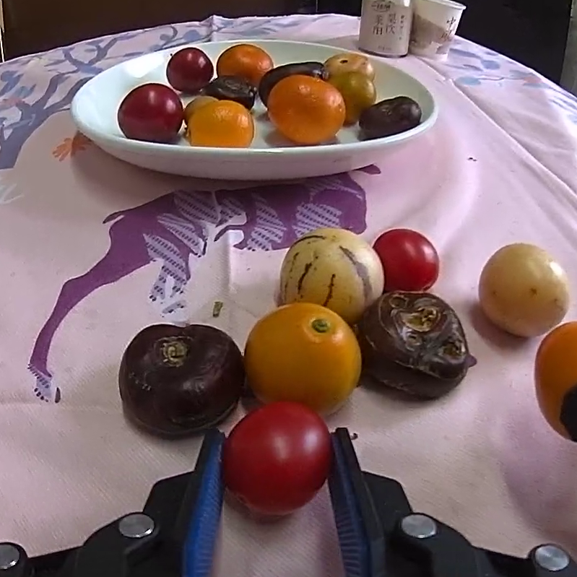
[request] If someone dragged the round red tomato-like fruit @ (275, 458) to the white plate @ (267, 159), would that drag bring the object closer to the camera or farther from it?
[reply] Farther
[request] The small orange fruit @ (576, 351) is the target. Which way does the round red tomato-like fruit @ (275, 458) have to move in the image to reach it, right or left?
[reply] Right
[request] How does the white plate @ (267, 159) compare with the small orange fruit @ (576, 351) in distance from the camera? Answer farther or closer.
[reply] Farther
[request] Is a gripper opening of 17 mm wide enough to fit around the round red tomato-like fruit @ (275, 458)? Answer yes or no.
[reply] No
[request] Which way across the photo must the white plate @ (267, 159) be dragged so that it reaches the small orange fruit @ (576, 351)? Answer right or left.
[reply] Right
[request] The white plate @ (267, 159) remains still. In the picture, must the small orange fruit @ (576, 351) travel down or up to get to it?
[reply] Up
